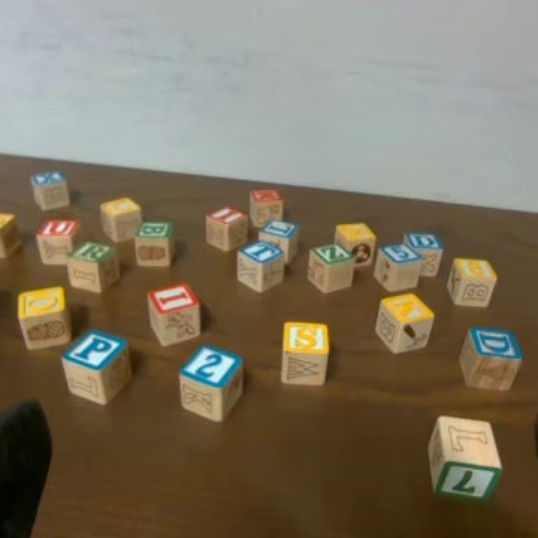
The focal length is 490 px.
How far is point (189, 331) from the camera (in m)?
0.355
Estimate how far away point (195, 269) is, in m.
0.441
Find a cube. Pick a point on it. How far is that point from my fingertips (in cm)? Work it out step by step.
Where the fingertips would meet: pixel (288, 445), depth ≈ 9.5 cm
Cube: pixel (462, 449), depth ≈ 25.8 cm
Ahead = object depth − fingertip depth = 25.8 − 9.5 = 16.3 cm
Right of the fingertips ≈ 9.3 cm
Down from the fingertips ≈ 6.3 cm
Distance = √(ahead² + right² + down²) = √(16.3² + 9.3² + 6.3²) = 19.8 cm
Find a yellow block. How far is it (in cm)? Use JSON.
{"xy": [44, 301], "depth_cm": 34.0}
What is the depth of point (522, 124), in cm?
54.9
